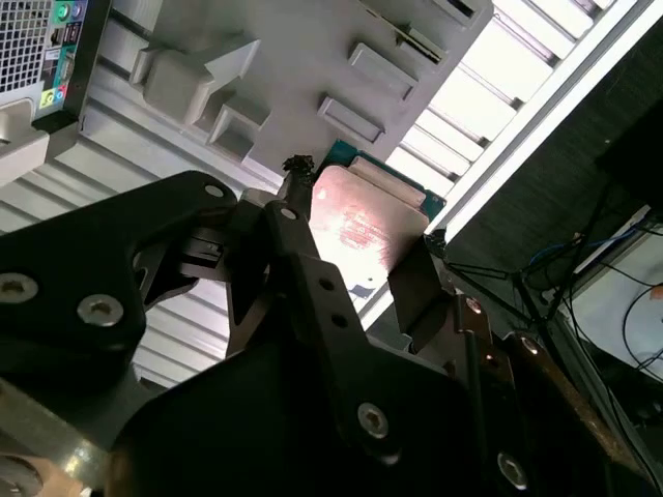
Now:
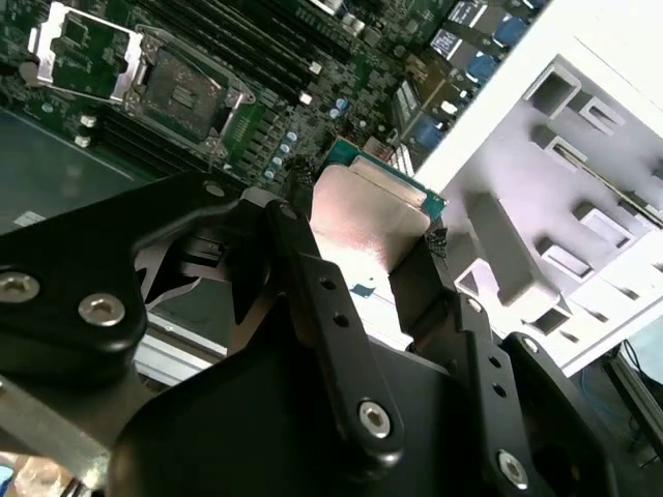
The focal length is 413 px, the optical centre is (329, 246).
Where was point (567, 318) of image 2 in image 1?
hidden
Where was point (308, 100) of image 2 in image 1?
out of view
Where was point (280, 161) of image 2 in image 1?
out of view
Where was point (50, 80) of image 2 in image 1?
out of view
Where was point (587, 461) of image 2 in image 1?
on the gripper
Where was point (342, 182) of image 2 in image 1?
moved
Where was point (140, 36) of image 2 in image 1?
out of view
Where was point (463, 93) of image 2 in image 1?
out of view
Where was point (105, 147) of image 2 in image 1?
out of view
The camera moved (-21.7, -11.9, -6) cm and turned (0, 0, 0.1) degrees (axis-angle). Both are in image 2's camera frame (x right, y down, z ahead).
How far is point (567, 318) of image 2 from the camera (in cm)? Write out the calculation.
In image 1: hidden, so can't triangulate
Estimated depth ≈ 40.7 cm
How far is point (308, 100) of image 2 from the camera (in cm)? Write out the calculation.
In image 1: out of view, so can't triangulate
Estimated depth ≈ 31.5 cm
